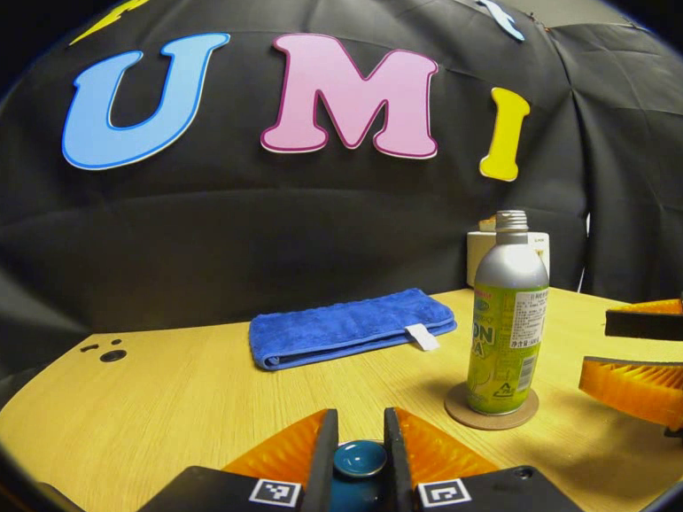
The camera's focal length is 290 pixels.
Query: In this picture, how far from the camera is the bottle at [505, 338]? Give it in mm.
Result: Roughly 176mm.
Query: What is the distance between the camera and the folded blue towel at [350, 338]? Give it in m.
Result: 0.406m or so.
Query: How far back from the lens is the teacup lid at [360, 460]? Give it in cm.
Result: It's about 9.1cm away.
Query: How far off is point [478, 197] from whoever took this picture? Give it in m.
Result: Estimated at 0.685m.
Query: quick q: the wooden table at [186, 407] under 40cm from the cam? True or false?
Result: true
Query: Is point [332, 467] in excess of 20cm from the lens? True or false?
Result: false
